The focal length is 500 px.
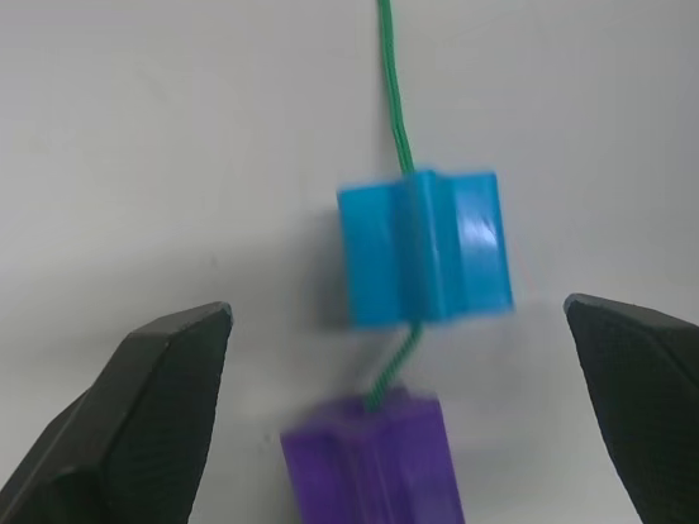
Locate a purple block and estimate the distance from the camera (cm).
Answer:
[374,486], 9.0 cm

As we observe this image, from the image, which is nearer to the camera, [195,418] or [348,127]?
[195,418]

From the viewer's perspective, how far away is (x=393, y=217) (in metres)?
0.094

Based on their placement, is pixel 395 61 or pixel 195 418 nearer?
pixel 195 418

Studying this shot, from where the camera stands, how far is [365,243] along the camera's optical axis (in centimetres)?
9.6

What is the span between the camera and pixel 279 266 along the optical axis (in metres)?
0.116

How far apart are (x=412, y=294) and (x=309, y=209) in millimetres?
38

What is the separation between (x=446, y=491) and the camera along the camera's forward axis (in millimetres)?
96

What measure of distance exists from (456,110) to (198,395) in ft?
0.279

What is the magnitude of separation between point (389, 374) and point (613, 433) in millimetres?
44

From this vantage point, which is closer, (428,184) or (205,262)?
(428,184)

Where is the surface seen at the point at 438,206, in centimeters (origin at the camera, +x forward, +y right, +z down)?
(9.0, 1.6, -1.0)

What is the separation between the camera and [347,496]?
0.092 metres

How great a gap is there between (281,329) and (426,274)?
0.040m

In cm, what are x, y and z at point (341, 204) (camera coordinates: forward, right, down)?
(9.7, -0.2, -1.1)

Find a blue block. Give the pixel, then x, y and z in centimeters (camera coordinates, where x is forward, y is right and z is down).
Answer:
(424,249), at (9.0, 1.3, -0.2)

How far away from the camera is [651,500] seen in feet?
0.241

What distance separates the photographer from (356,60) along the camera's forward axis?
12.0cm

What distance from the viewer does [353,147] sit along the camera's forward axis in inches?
4.69
